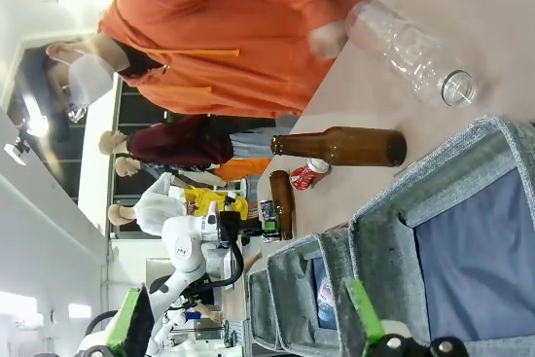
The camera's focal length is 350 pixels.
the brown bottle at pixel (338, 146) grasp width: 2.0 inches
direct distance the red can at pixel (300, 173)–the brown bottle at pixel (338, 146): 13.1 inches
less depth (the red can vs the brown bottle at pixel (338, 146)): the brown bottle
